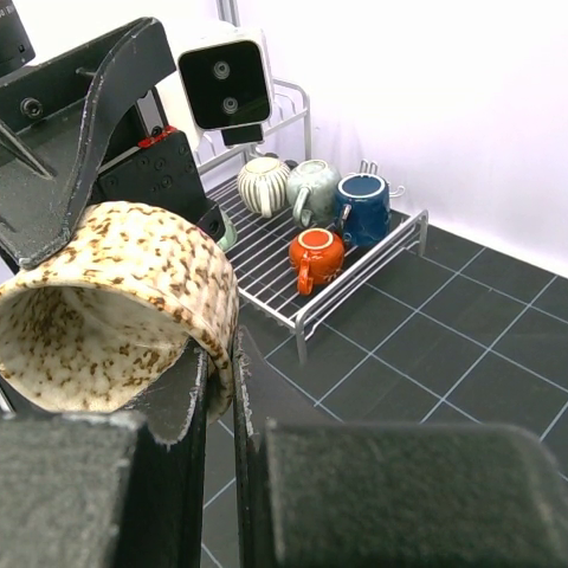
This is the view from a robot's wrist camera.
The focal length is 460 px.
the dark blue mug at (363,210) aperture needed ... 3 in
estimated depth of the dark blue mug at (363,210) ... 28 in
